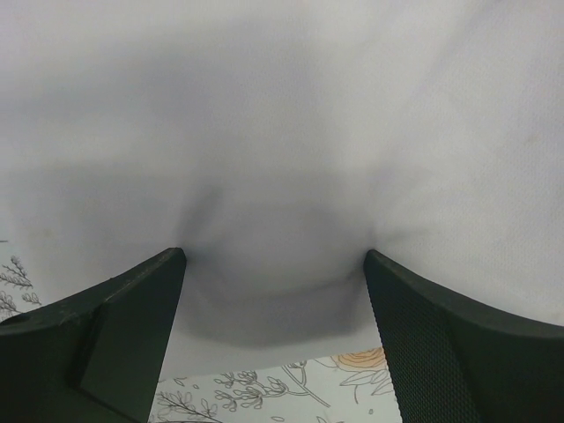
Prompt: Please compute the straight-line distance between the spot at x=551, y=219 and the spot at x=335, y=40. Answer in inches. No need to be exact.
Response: about 5 in

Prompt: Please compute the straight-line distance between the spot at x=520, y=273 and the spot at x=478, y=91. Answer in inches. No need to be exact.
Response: about 3 in

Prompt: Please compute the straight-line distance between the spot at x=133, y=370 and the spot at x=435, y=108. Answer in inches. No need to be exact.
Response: about 6 in

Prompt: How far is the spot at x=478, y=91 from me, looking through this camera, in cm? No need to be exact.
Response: about 13 cm

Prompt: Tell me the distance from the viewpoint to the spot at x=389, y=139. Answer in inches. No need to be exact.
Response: about 5 in

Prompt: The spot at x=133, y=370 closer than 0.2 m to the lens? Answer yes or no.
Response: yes

